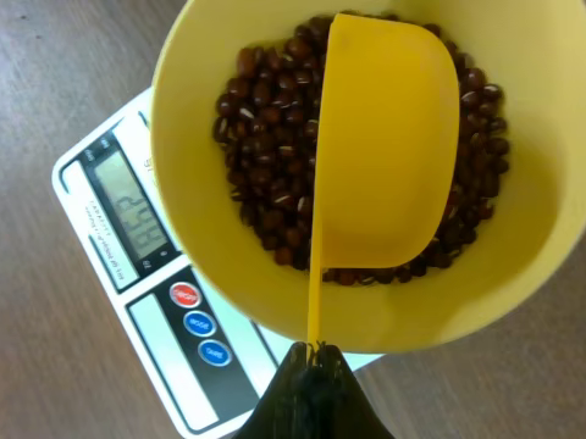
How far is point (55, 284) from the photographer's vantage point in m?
0.22

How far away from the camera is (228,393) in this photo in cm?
17.4

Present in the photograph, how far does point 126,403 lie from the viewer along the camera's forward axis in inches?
8.10

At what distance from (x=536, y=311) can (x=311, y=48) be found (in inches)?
5.71

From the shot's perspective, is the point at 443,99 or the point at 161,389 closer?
the point at 443,99

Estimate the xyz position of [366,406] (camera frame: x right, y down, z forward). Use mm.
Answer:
(12, 31, 64)

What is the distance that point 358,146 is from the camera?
9.4 cm

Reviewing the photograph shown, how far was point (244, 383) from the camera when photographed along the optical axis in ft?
0.56

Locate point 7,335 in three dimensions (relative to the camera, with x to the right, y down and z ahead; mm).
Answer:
(-152, 63, 221)

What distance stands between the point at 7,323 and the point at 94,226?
0.08 m

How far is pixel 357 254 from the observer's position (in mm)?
100

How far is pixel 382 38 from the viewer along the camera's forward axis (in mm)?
97

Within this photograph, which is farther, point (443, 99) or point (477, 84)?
point (477, 84)

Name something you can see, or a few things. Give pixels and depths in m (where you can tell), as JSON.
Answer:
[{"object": "bowl", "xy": [542, 220]}, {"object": "yellow measuring scoop", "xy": [386, 154], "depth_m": 0.095}]

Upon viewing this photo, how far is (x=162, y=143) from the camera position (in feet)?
0.40

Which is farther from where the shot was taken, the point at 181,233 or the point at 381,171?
the point at 181,233

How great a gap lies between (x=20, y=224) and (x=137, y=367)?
0.10 meters
